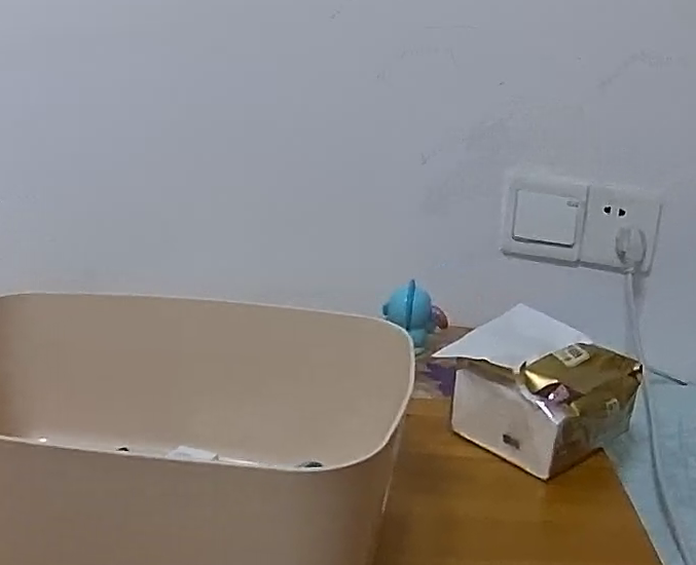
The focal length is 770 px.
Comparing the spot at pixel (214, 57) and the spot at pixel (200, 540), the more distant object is the spot at pixel (214, 57).
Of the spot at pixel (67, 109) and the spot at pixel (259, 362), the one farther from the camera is the spot at pixel (67, 109).
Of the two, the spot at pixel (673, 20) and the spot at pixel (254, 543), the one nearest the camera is the spot at pixel (254, 543).
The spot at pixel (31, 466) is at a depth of 30.4 centimeters.
